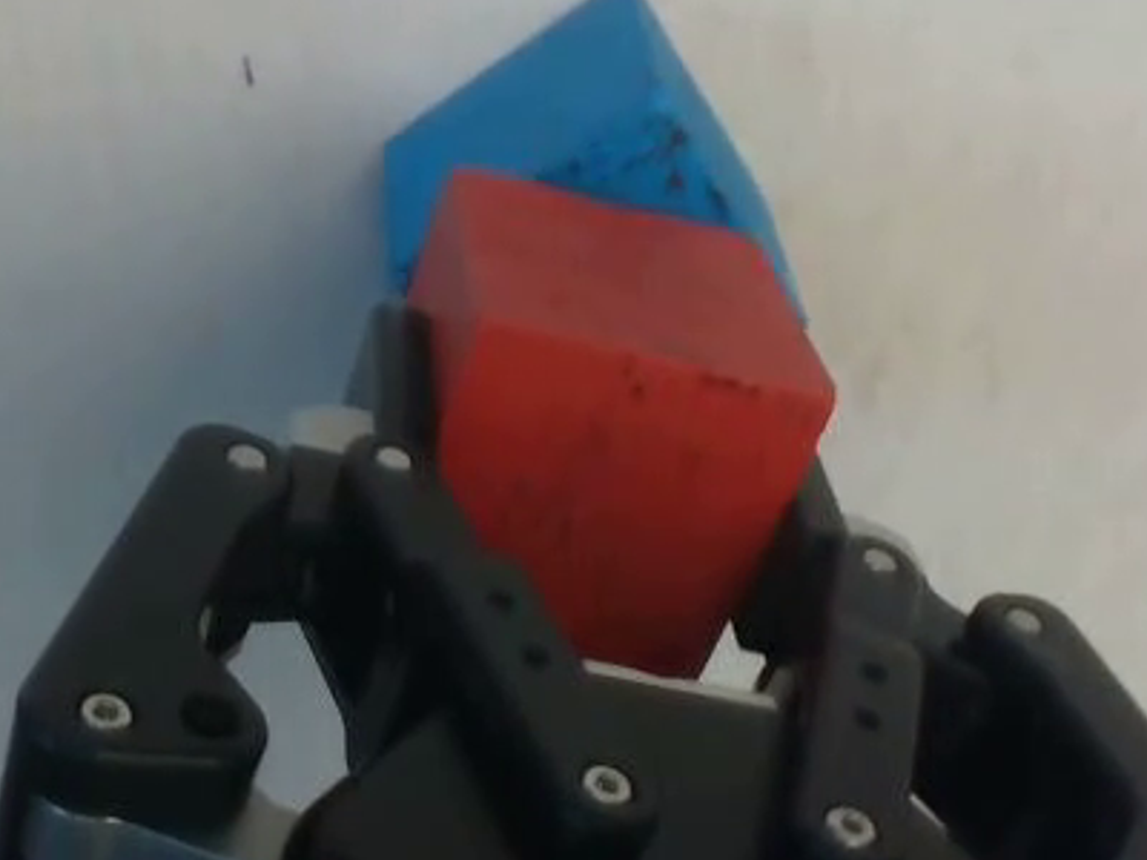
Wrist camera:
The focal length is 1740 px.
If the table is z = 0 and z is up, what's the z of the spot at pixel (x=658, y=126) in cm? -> Measured up from the table, the spot at pixel (x=658, y=126) is at 5.0 centimeters.
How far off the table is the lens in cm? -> The lens's height over the table is 29.7 centimeters.
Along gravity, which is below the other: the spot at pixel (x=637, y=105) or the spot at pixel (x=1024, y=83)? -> Of the spot at pixel (x=637, y=105) and the spot at pixel (x=1024, y=83), the spot at pixel (x=1024, y=83) is lower.
